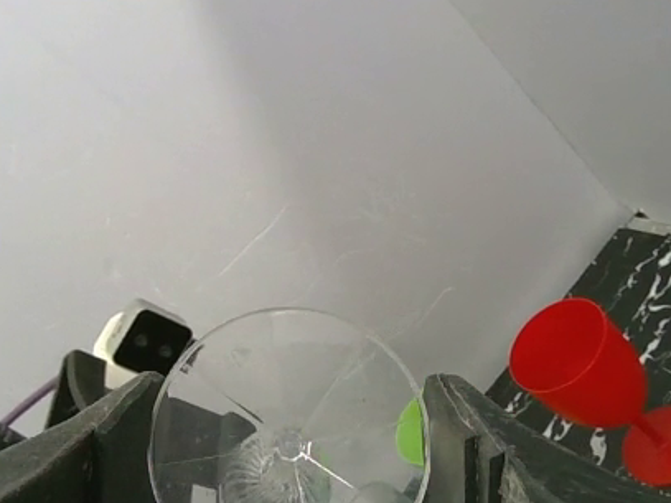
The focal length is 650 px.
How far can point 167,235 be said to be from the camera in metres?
0.64

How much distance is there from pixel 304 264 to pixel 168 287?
0.14m

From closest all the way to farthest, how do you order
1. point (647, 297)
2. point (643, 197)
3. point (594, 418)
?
point (594, 418)
point (647, 297)
point (643, 197)

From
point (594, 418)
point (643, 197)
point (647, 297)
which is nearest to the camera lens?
point (594, 418)

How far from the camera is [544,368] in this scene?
1.669 ft

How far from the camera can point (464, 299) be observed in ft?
2.48

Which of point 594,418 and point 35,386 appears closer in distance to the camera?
point 594,418

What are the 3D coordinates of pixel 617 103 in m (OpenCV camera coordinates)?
(0.268, -0.140, 0.629)

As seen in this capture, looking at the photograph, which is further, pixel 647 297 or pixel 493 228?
pixel 493 228

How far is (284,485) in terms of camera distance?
136 millimetres

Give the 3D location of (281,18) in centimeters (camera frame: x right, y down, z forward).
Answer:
(-5.2, -21.9, 63.6)

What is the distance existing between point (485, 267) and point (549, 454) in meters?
0.68

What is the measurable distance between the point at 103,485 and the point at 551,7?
1.933 feet

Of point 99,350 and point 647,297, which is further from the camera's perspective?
point 647,297

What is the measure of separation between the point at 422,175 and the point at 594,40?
0.21 meters

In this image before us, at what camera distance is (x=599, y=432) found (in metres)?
0.60

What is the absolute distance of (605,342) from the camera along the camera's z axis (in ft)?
1.47

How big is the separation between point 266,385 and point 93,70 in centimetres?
53.0

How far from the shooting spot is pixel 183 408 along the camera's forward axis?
13.8 cm

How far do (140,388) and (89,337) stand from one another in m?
0.55

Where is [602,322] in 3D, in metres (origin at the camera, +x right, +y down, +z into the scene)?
(0.194, 0.052, 0.468)

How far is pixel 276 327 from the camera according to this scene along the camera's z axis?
14.9 centimetres

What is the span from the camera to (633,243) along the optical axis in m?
0.74
